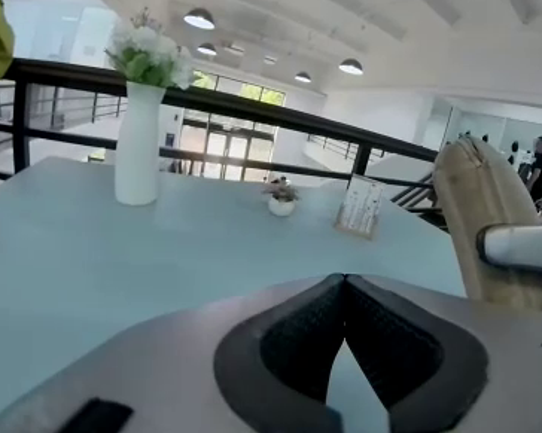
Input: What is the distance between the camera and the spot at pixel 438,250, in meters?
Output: 0.5m.
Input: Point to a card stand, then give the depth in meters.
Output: 358,207, 0.5m
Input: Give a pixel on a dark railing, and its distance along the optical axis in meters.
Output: 240,106, 0.7m
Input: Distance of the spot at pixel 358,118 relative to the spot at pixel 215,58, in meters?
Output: 4.3m.
